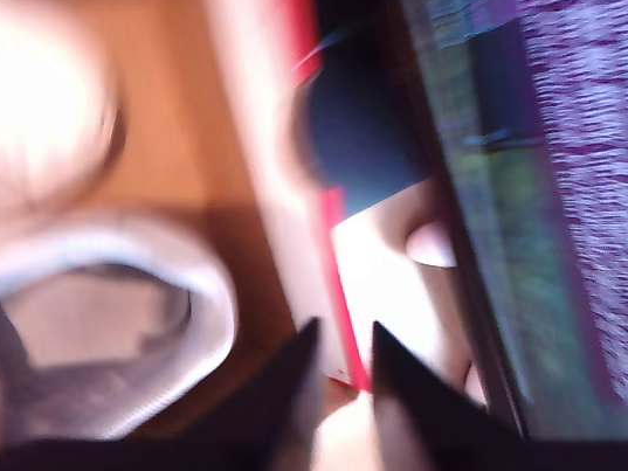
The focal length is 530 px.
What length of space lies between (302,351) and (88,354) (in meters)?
0.189

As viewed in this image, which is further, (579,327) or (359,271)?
(359,271)

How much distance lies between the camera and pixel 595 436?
251mm

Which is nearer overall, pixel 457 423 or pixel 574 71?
pixel 457 423

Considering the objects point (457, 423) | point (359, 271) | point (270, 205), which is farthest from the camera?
point (359, 271)

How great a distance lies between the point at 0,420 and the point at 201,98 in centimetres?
17.4

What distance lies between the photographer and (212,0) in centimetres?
23.1

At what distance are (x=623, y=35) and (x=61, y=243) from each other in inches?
8.23

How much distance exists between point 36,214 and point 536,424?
26.7cm

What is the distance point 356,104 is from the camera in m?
0.340

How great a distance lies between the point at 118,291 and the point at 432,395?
8.40 inches

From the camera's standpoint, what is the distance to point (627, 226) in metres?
0.198

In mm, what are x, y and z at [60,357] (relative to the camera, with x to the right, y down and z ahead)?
(-119, 57, 258)

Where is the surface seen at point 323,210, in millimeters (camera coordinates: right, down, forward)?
(4, -10, 216)

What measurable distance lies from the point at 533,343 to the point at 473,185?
3.26 inches

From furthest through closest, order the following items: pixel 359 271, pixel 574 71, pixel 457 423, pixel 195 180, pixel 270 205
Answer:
pixel 359 271, pixel 195 180, pixel 270 205, pixel 574 71, pixel 457 423

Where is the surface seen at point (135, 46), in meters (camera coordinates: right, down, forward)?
(-0.092, -0.098, 0.276)

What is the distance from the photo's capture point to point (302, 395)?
3.84 inches

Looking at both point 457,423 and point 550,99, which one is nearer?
point 457,423

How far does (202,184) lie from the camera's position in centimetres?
30.1

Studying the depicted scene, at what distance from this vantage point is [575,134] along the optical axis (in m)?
0.197

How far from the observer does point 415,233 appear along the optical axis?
0.394 metres

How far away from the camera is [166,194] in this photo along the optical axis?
11.43 inches
